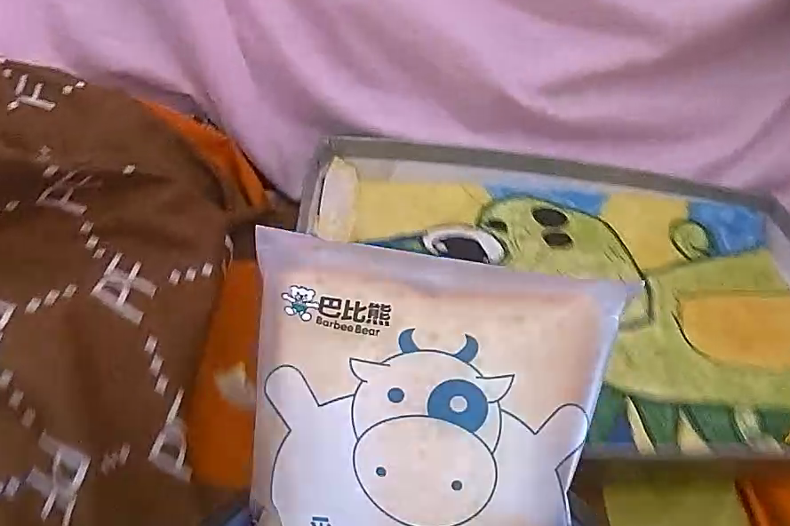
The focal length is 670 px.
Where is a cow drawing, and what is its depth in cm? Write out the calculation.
Position in the image: (420, 511)
Edges: (271, 504), (567, 509)
Apparent size = sqrt((567 - 271)**2 + (509 - 504)**2) = 296 px
Physical size ~ 6.0 cm
Distance from the camera = focal length * physical size / apparent size = 670 * 6.0 / 296 = 13.6 cm
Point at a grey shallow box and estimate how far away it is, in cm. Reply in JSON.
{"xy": [371, 158], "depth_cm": 44.8}
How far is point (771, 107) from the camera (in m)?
0.460
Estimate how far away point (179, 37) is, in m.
0.379
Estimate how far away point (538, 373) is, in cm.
14.5
